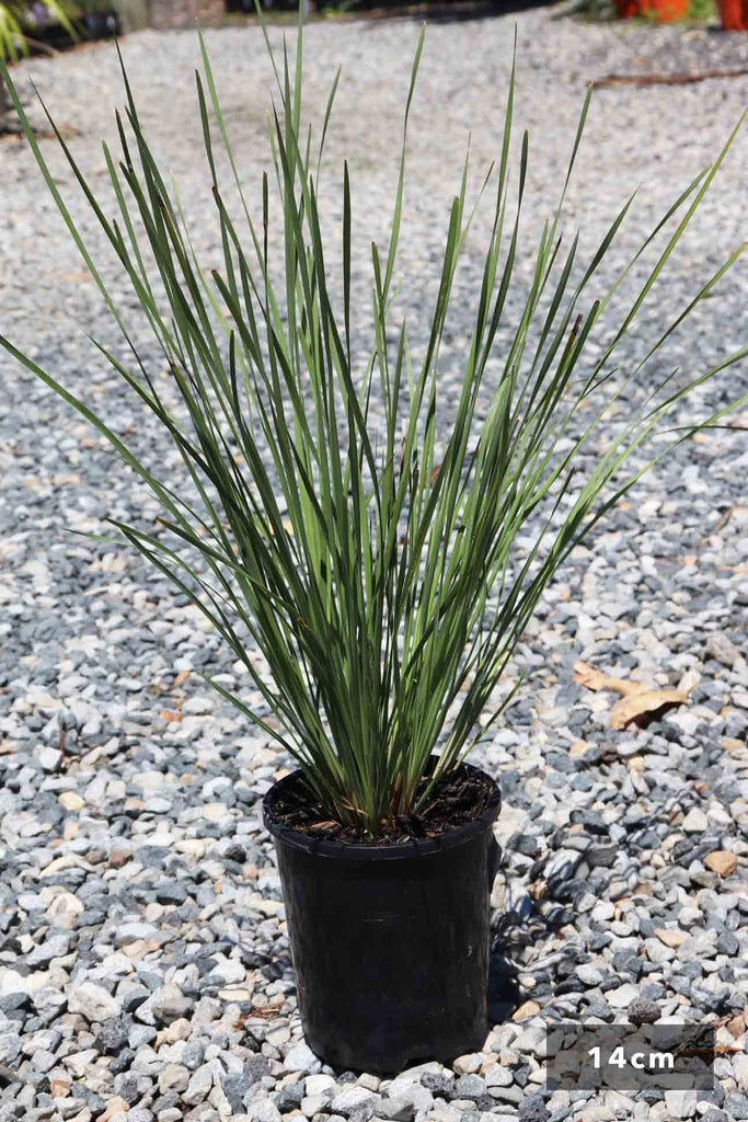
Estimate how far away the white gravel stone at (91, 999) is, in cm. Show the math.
Edge pixels: (68, 1007), (120, 1007)
Physical size ≈ 7.3 cm
Size in the image = 120 - 68 = 52 px
Focal length ≈ 1210 px
Depth = focal length * physical size / size in the image = 1210 * 7.3 / 52 = 169.9 cm
